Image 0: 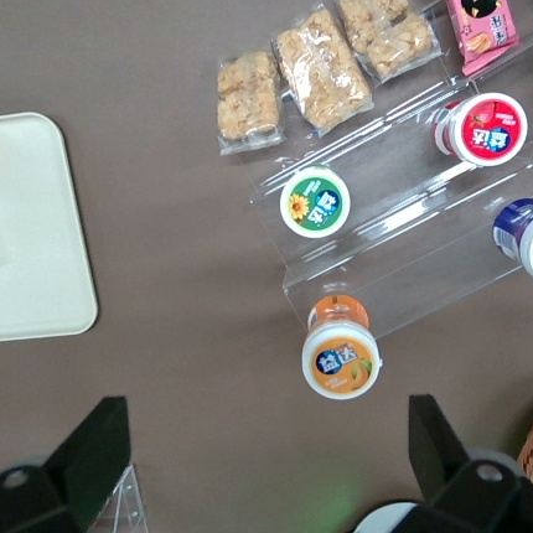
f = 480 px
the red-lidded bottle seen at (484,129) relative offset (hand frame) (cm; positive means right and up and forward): [14.5, 10.7, 22.0]
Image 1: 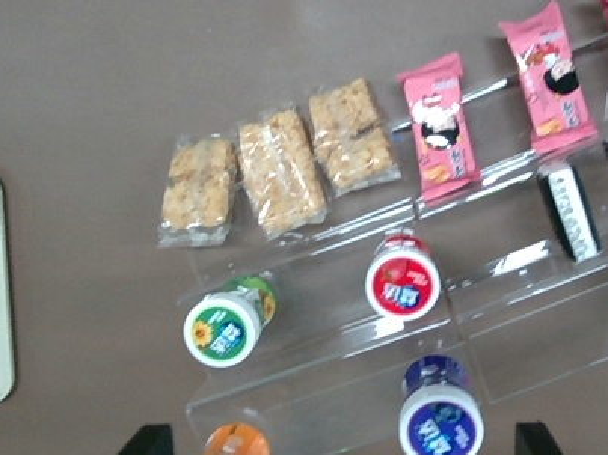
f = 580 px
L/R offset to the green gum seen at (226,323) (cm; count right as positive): -11.3
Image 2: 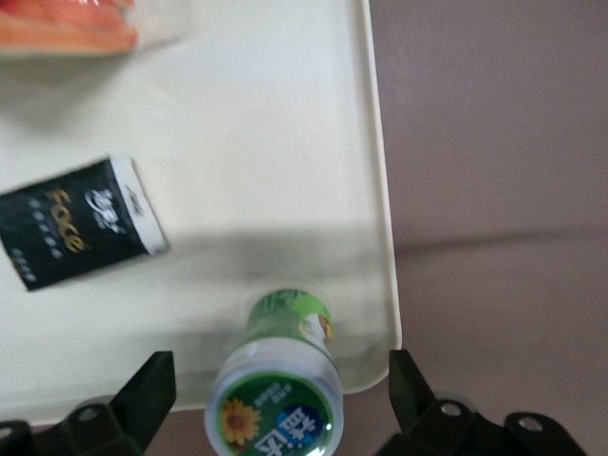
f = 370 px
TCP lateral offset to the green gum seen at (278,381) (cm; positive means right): -0.1
